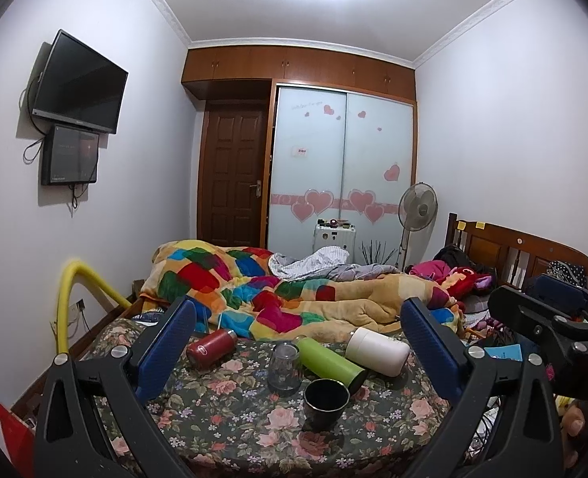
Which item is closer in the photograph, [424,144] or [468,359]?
[468,359]

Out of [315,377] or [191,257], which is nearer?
[315,377]

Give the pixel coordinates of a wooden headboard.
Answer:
(528,252)

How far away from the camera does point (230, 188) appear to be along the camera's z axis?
289.4 centimetres

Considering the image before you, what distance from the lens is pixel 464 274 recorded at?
1.068 metres

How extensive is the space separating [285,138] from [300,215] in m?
0.773

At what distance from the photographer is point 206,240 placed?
302.4 cm

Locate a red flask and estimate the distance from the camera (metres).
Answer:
[211, 342], 0.483 metres

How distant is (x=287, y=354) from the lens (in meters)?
0.436

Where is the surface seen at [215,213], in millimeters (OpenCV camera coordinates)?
(-981, -319, 2953)

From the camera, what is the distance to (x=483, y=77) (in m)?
1.050

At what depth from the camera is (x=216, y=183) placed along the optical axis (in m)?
2.880

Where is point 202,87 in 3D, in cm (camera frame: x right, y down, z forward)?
(-102.9, -167.3, 222.3)

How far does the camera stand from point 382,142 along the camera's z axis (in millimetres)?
2245

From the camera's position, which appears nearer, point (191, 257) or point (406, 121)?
point (191, 257)

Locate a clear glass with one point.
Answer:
[283, 369]

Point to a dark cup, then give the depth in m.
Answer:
(325, 397), 0.359 m

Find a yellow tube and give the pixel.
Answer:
(64,298)

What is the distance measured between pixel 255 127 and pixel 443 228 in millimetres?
2362

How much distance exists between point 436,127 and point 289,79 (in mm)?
1500

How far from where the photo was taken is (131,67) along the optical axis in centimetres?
113.9

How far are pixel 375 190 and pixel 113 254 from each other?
2.377m

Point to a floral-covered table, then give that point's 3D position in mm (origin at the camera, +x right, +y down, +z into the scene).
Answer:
(226, 423), at (-121, 327, 330)
